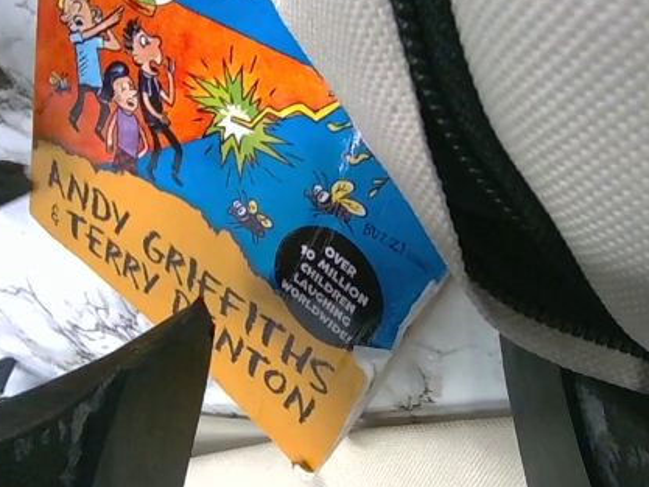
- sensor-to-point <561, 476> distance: 10 cm.
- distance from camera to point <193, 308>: 15 cm.
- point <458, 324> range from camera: 16 cm.
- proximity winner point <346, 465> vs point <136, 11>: Point <136, 11>.
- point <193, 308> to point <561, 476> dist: 9 cm.
